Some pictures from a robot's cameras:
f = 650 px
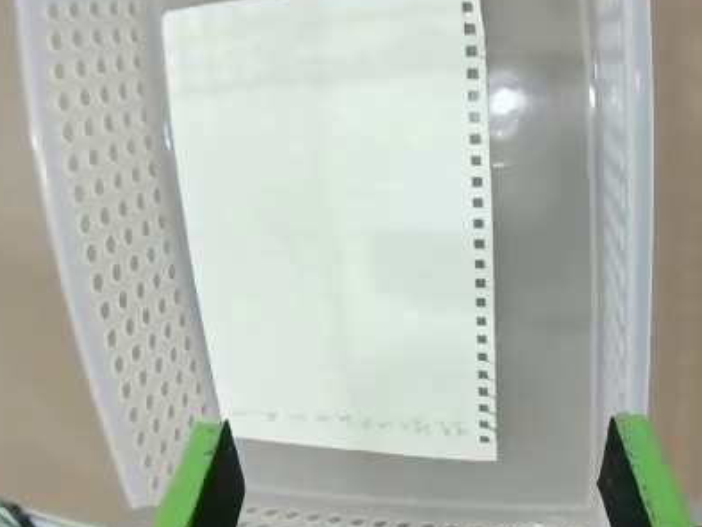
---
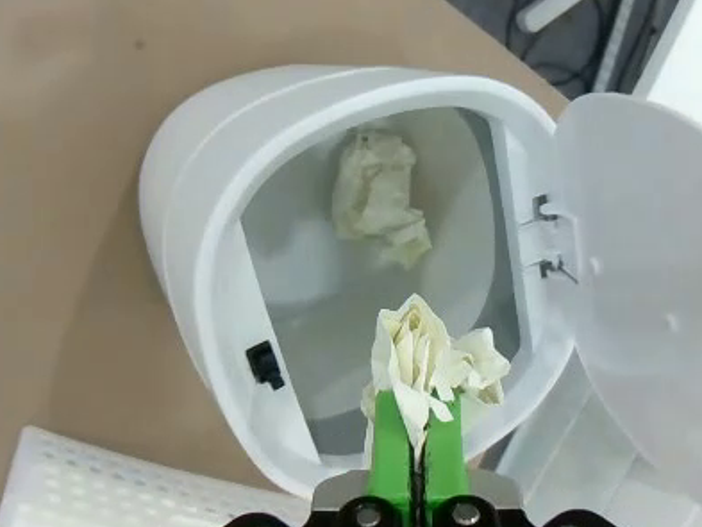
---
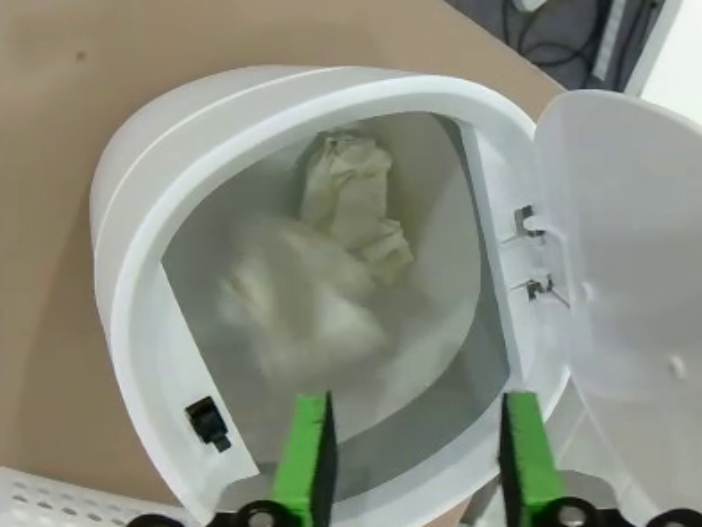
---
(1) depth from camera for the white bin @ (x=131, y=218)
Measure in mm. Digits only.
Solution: 143
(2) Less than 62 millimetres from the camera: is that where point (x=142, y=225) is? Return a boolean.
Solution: false
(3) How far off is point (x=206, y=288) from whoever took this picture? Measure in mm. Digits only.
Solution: 281
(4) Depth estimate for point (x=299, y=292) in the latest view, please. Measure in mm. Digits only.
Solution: 296
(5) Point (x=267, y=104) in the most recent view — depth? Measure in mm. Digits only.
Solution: 151
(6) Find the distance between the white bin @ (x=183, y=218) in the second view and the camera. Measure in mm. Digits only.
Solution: 178
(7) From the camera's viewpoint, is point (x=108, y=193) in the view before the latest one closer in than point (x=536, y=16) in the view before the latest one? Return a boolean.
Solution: true
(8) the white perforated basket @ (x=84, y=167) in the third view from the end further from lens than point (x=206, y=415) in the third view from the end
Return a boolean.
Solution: false
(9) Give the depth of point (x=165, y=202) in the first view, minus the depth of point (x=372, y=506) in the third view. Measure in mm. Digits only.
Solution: 97
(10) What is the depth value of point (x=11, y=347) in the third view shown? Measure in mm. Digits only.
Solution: 255
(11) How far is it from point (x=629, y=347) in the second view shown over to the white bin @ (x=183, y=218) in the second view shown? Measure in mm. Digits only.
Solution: 136
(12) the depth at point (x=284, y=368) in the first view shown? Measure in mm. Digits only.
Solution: 304
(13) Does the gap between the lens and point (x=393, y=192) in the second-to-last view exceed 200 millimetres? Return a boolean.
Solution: true
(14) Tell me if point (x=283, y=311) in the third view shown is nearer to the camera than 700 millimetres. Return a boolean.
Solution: true
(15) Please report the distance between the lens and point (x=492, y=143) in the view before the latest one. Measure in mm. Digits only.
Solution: 224
